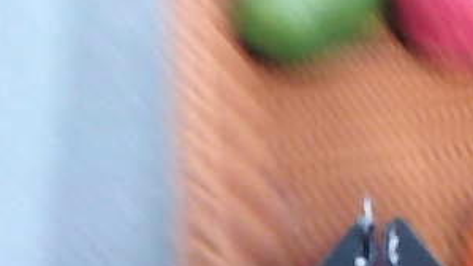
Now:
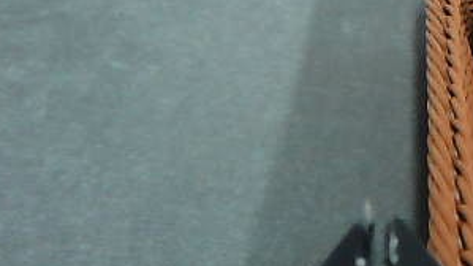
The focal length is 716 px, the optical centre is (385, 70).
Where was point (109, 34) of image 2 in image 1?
out of view
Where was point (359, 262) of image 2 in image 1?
on the gripper
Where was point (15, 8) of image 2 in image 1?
out of view
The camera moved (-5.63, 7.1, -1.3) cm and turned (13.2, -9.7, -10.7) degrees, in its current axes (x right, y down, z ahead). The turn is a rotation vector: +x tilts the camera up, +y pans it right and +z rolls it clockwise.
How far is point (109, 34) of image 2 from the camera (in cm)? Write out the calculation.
Same point in image 1: out of view, so can't triangulate
Depth ≈ 38.6 cm
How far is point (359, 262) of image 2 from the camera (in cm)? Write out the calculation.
Same point in image 1: it moves with the camera, so can't triangulate
Depth ≈ 10.8 cm
